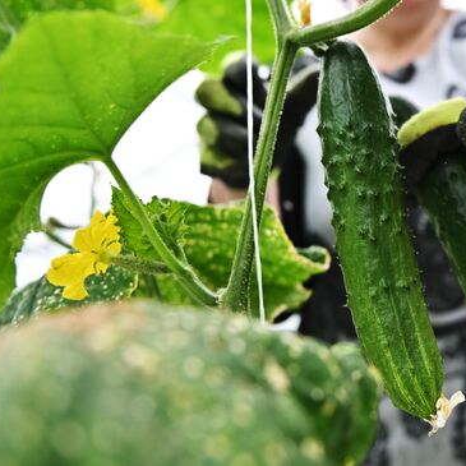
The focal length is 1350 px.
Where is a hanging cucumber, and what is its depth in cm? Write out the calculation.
Location: (375, 236)
Endpoints: (333, 45), (418, 416)
Apparent size = sqrt((418 - 333)^2 + (416 - 45)^2) = 381 px
True size ≈ 18.6 cm
Distance = focal length * true size / apparent size = 1350 * 18.6 / 381 = 65.9 cm
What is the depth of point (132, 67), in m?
0.552
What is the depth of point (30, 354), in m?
0.398
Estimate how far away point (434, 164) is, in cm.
69.8
